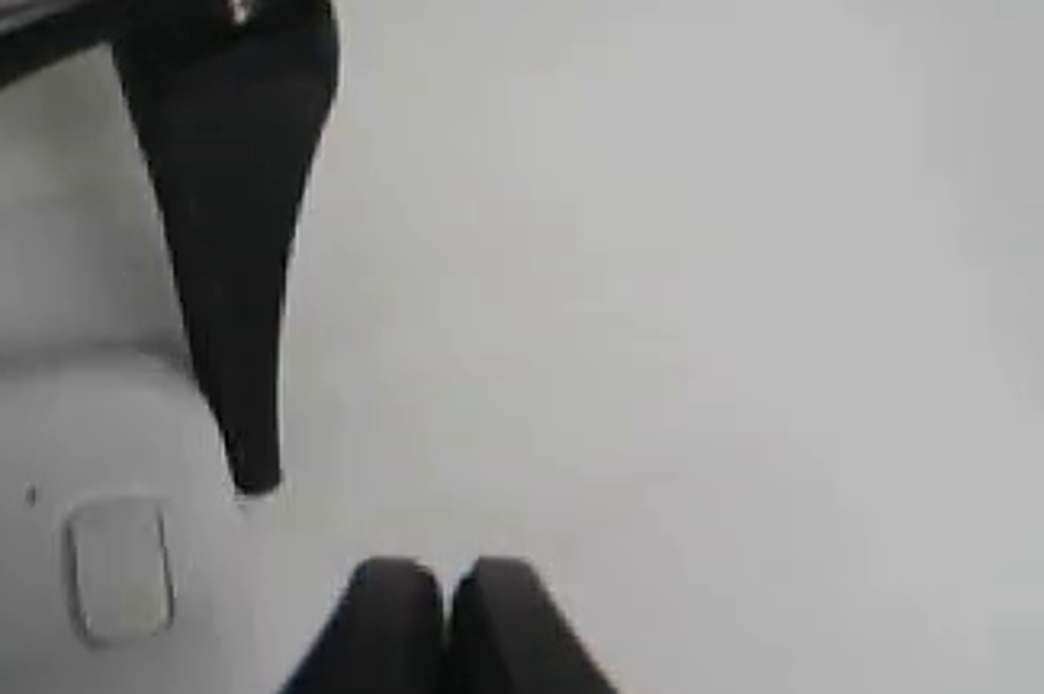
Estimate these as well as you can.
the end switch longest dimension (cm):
2
